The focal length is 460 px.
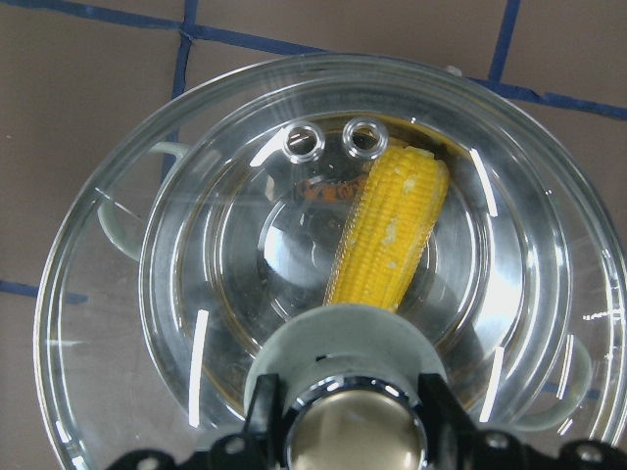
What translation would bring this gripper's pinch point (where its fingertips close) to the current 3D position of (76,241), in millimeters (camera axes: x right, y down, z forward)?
(-111, -55, 29)

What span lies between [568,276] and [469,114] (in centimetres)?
9.5

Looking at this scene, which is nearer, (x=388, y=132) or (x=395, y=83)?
(x=395, y=83)

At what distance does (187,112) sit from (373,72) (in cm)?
8.6

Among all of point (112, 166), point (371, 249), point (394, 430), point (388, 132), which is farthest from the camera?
point (371, 249)

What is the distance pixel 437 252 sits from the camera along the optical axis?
0.975ft

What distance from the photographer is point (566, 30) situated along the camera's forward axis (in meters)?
0.35

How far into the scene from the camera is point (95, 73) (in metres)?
0.36

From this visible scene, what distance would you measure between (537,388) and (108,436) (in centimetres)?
26.5

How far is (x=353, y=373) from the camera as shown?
13.6 cm

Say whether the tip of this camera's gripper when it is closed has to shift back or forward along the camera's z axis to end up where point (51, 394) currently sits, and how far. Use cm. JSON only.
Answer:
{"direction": "forward", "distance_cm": 2.9}

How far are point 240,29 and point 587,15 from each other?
26.5cm

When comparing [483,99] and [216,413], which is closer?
[483,99]

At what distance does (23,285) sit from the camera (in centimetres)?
40.0

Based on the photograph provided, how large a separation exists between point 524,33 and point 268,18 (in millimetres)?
197

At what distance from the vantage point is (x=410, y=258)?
28.7 cm

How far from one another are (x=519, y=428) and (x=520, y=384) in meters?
0.02

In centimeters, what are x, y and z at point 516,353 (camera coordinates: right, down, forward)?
(11.1, 6.6, 25.1)

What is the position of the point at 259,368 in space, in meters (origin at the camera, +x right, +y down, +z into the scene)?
(-0.020, 0.046, 0.158)

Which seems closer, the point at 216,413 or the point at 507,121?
the point at 507,121

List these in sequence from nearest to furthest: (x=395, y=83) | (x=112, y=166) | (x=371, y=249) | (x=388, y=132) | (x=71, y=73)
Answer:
(x=112, y=166) → (x=395, y=83) → (x=388, y=132) → (x=371, y=249) → (x=71, y=73)

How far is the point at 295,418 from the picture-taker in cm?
13.1

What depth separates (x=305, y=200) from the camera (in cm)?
28.3

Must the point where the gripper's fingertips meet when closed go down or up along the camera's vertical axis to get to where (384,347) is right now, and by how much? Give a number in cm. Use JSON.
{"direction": "up", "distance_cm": 1.9}

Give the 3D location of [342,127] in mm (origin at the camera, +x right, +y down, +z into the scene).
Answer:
(14, -55, 236)

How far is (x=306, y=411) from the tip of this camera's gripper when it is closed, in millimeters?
33

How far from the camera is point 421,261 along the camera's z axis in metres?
0.31
